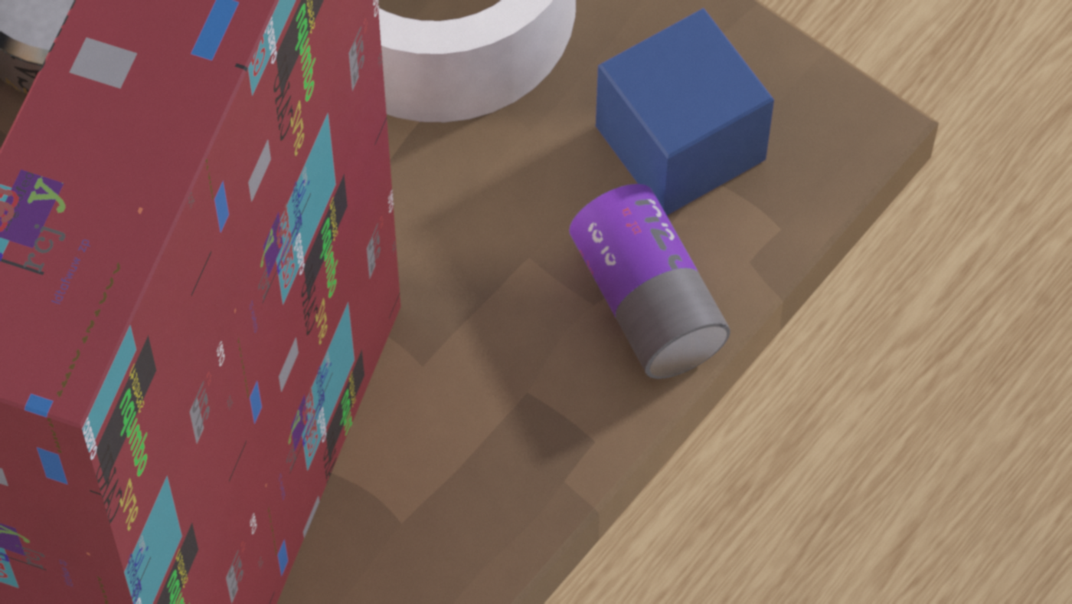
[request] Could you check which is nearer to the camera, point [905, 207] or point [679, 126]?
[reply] point [679, 126]
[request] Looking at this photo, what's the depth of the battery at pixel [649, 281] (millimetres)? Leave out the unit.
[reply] 1105
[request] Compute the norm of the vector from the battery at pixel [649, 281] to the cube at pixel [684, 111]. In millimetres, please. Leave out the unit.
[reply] 63
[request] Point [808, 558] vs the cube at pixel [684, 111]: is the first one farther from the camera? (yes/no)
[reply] Yes.
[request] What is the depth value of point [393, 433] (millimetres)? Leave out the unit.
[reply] 1115
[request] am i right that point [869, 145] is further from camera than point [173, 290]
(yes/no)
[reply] Yes.
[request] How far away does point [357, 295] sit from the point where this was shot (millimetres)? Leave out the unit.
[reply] 1058
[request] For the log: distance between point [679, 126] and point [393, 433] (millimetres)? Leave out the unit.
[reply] 146
